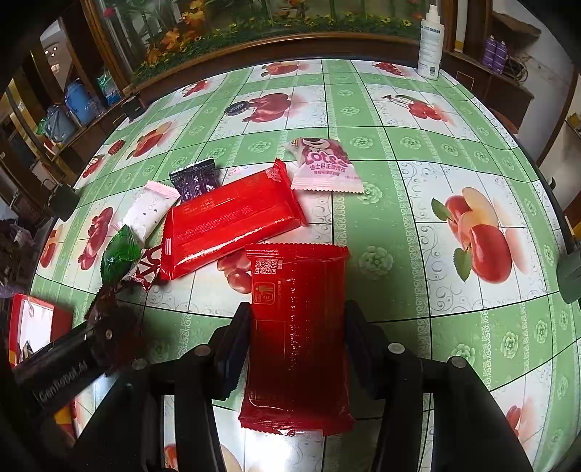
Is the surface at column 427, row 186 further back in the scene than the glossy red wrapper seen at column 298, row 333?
yes
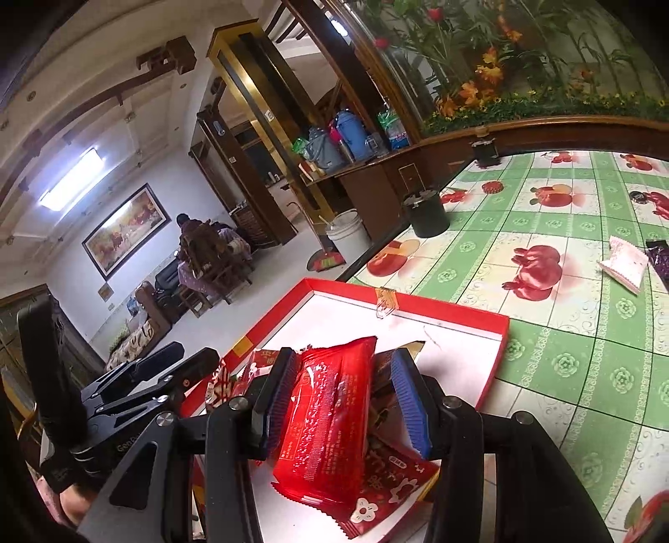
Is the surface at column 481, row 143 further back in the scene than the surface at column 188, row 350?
no
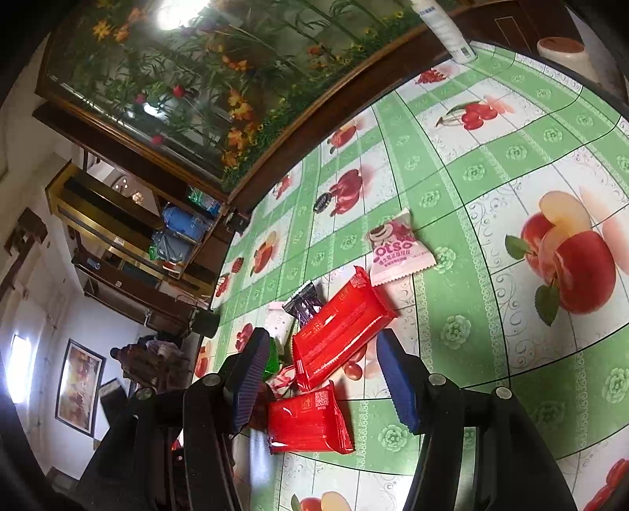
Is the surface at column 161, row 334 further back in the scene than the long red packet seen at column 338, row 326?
yes
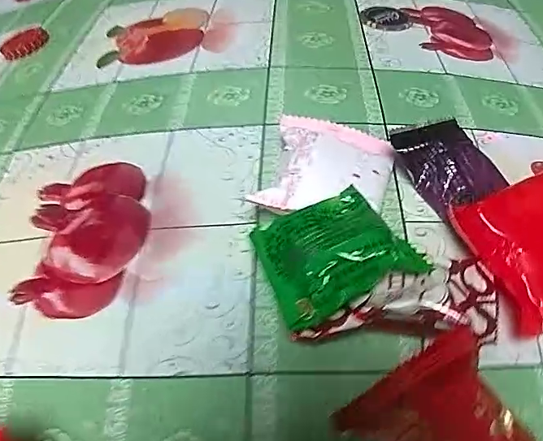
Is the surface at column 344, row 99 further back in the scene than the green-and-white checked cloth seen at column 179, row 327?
yes
